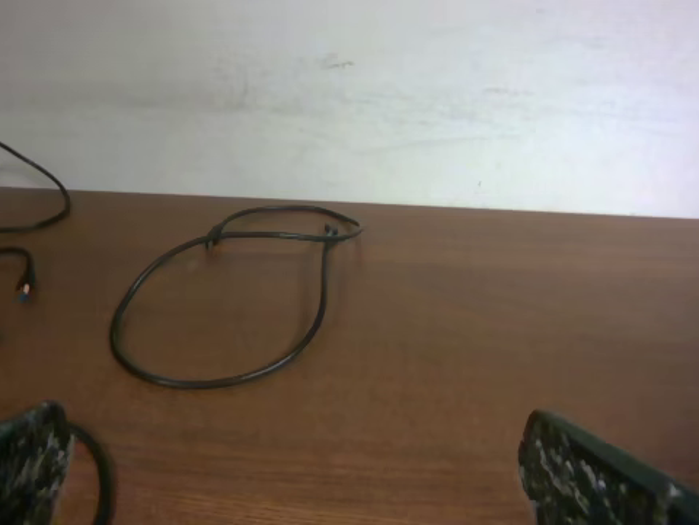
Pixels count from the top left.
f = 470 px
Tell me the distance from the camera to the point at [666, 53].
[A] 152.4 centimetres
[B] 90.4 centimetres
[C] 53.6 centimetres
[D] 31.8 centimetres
[C]
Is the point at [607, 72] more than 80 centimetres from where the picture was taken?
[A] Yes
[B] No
[B]
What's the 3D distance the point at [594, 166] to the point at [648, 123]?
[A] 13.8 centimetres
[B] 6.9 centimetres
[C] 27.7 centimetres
[B]
